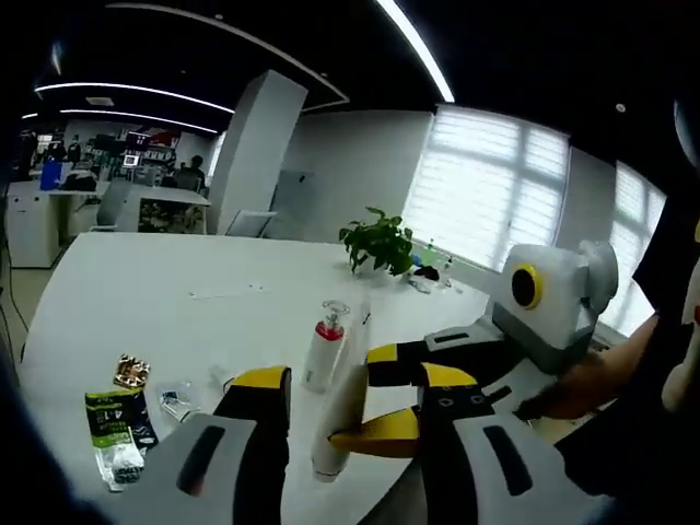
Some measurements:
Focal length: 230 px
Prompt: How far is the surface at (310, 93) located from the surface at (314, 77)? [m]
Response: About 0.812m.

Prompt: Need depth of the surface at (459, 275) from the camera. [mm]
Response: I'd estimate 2328mm.

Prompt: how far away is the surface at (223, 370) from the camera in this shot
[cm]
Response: The camera is 32.4cm from the surface at (223, 370).

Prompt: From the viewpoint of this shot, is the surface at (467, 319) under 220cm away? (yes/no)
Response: yes

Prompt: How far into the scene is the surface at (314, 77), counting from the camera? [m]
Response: 2.320m or so.

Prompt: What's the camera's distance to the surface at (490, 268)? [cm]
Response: It's roughly 216.9cm from the lens.

